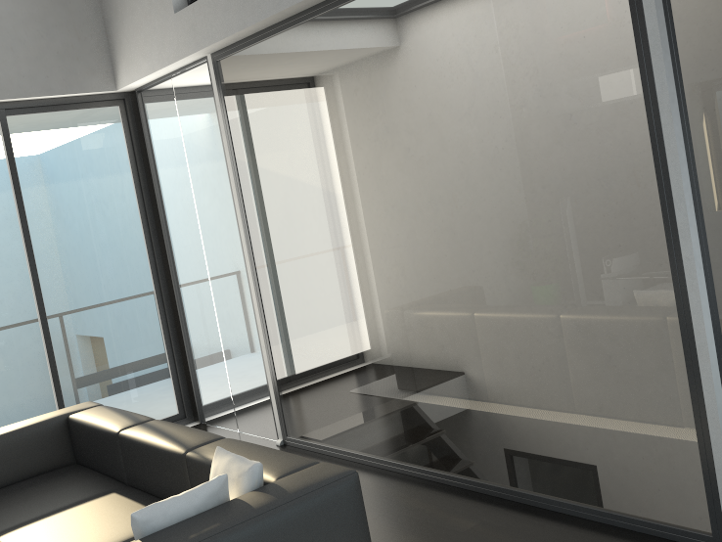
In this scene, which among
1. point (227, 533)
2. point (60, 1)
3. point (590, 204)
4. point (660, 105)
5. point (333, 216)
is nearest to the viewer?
point (227, 533)

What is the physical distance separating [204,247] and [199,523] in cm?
365

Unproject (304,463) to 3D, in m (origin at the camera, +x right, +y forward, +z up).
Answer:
(-0.22, 3.40, -0.74)

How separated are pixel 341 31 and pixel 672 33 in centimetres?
194

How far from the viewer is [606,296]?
366 cm

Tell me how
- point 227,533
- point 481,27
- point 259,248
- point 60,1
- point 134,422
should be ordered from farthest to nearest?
point 60,1 > point 259,248 > point 134,422 > point 481,27 > point 227,533

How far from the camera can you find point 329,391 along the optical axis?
5.46 meters

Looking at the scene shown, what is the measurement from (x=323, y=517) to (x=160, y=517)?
0.56 metres

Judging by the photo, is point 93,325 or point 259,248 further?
point 93,325

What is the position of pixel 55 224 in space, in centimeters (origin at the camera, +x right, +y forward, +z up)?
(-228, 648, 35)

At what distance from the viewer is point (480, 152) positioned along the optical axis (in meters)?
4.04

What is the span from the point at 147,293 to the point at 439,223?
332cm

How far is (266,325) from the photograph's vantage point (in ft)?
19.4

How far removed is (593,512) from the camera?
3.96 metres

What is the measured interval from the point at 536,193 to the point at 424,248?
83 cm

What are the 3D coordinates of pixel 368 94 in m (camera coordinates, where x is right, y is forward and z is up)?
(0.04, 4.58, 0.94)

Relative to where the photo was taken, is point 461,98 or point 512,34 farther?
point 461,98

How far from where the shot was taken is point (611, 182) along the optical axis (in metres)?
3.51

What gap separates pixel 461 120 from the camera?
4095mm

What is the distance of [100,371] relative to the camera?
21.9 ft

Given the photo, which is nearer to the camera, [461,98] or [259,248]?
[461,98]

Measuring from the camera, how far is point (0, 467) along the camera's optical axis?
4829mm

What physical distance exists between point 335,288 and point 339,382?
0.60 m
